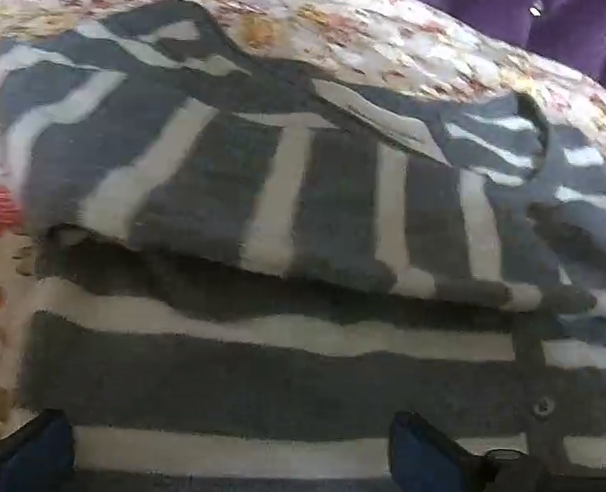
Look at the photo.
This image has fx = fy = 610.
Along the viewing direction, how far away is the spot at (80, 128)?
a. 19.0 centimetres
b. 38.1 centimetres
a.
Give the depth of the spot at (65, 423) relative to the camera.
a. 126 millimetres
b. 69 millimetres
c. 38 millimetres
a.
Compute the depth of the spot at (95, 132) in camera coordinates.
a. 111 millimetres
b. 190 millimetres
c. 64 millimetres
b.
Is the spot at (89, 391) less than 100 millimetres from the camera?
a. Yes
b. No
b.
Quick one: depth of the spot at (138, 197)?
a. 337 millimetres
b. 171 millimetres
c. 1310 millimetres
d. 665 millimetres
b.
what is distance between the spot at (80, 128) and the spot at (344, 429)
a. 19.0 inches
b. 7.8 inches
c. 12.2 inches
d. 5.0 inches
d.
